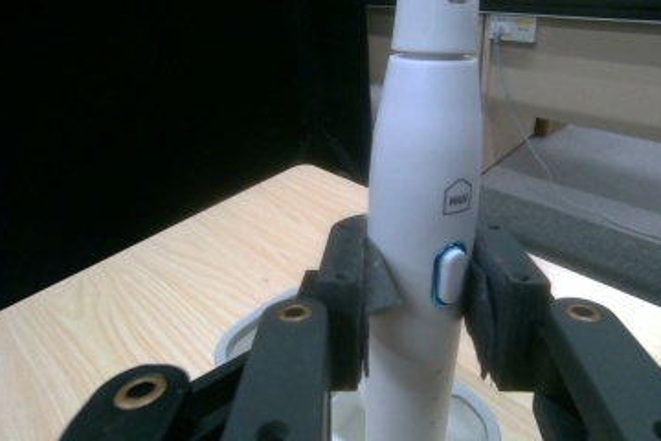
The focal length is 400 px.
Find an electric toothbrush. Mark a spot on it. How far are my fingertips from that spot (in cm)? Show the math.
Where the fingertips would meet: at (409, 243), depth ~ 11.2 cm
Electric toothbrush: at (421, 212), depth ~ 8.1 cm
Forward = object depth - fingertip depth = 8.1 - 11.2 = -3.1 cm
Right of the fingertips ~ 0.0 cm
Down from the fingertips ~ -0.8 cm
Distance = sqrt(forward**2 + right**2 + down**2) = sqrt((-3.1)**2 + 0.0**2 + (-0.8)**2) = 3.2 cm
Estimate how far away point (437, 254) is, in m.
0.09
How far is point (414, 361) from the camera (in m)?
0.10
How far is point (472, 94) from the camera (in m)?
0.08
